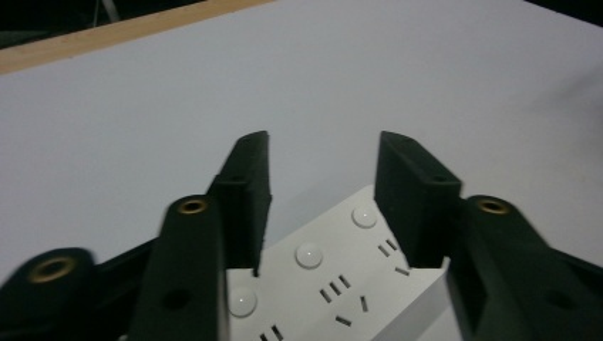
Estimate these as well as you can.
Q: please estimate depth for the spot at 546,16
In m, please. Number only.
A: 0.438
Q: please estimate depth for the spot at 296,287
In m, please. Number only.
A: 0.158
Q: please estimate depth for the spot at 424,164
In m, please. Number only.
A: 0.086
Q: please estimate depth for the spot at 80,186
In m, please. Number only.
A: 0.231
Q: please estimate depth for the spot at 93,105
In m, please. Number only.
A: 0.293
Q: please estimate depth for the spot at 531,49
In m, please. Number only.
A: 0.382
